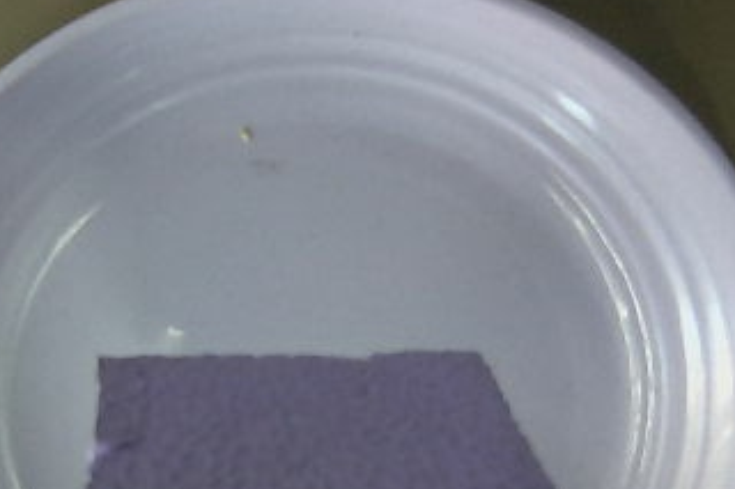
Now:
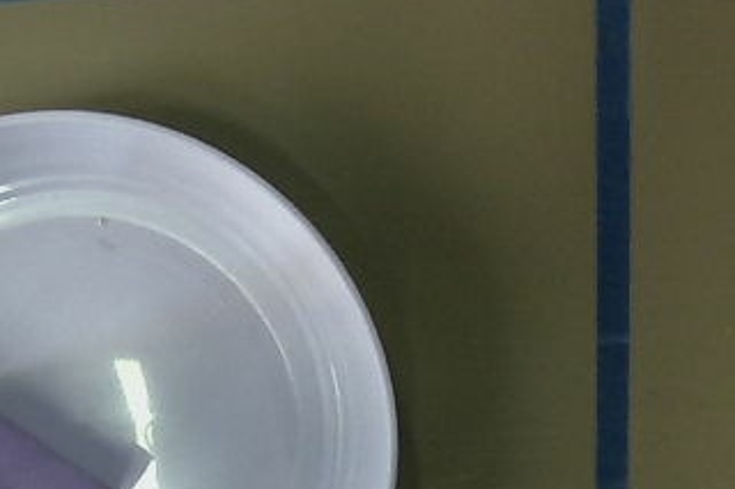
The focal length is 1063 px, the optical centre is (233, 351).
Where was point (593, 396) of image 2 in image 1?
out of view
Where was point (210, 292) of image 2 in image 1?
[433, 184]
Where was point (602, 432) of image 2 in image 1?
out of view
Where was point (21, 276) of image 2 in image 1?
[156, 248]
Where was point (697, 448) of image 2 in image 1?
out of view
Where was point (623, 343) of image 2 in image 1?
out of view
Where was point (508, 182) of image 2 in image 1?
out of view
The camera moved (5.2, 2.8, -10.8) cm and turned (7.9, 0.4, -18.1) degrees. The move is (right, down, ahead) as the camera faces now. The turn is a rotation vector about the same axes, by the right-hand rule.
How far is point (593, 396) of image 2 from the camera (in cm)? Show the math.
In image 1: out of view, so can't triangulate
Estimated depth ≈ 33.0 cm
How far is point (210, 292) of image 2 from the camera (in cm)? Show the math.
In image 1: (433, 184)
Lens distortion: small
With the camera's turn undone = (433, 184) rotated by (-7.9, -0.4, 18.1) degrees = (443, 398)
Parallax in x = 443 - 210 = 233 px
Pixels from centre = 443 - 233 = 210 px
Depth = (focal length · move right - pixels from centre · move ahead) / parallax = (1063 · 5.2 - 210 · (-10.8)) / 233 = (5527.6 - (-2268)) / 233 = 7795.6 / 233 = 33.5 cm
